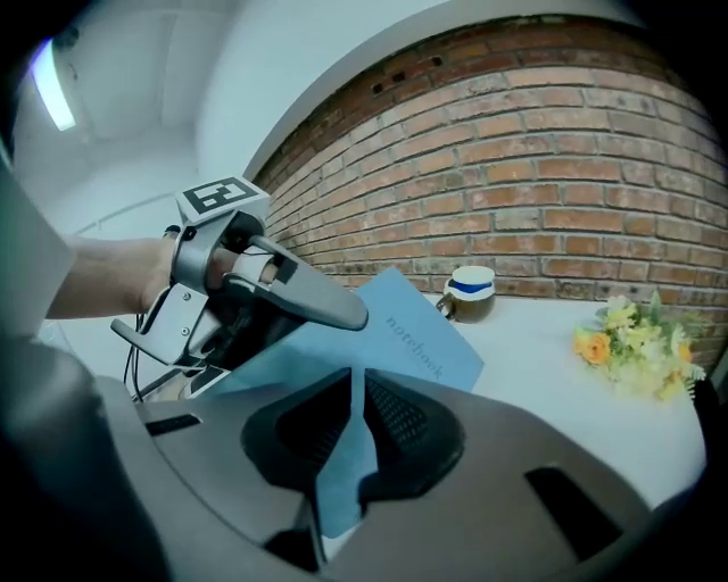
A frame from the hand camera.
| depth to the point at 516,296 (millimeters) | 380 |
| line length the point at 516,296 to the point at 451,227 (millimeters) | 268 |
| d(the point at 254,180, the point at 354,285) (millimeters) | 1051 |
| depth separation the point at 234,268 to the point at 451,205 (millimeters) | 300 |
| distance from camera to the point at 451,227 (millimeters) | 430 |
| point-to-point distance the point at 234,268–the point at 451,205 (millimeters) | 491 |
